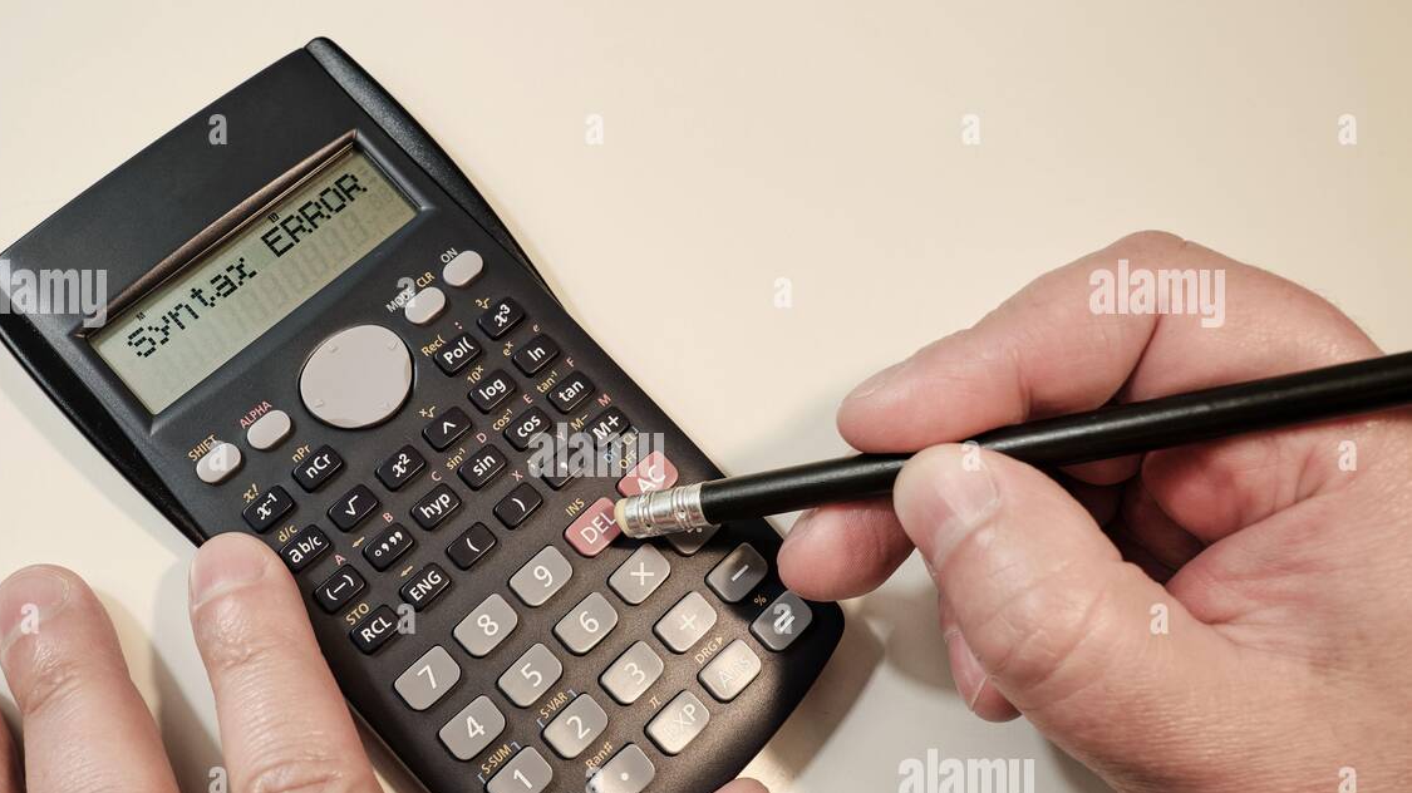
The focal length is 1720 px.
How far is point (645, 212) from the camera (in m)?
0.34
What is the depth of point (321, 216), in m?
0.32
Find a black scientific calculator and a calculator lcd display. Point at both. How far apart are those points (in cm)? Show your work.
Black scientific calculator: pixel (412, 463), depth ≈ 30.8 cm
Calculator lcd display: pixel (252, 280), depth ≈ 31.6 cm
Offset across the image ≈ 4.5 cm
Depth offset = 31.6 − 30.8 = 0.8 cm
Straight-line distance = √(offset across the image² + depth offset²) = √(4.5² + 0.8²) = 4.6 cm
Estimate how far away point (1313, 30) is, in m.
0.36
